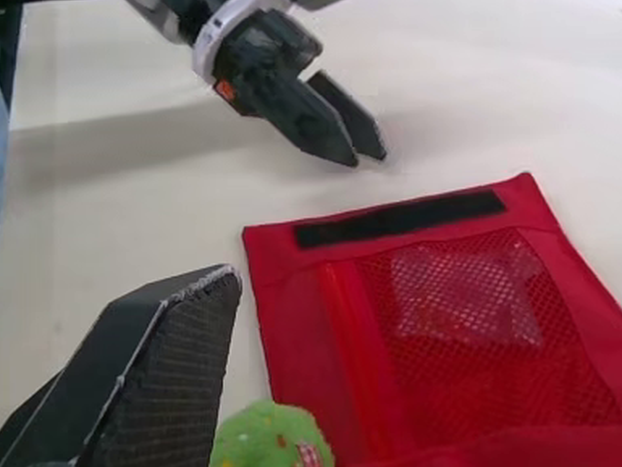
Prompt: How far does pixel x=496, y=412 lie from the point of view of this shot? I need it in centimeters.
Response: Roughly 26.3 centimeters.

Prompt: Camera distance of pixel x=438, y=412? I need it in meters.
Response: Roughly 0.265 meters.

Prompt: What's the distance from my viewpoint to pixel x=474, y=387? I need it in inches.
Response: Roughly 10.8 inches.

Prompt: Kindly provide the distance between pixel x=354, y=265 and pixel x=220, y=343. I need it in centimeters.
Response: Roughly 24.7 centimeters.

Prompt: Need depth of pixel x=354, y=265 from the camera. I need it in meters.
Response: Roughly 0.341 meters.

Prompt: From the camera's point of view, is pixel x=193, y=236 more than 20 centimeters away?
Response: Yes.

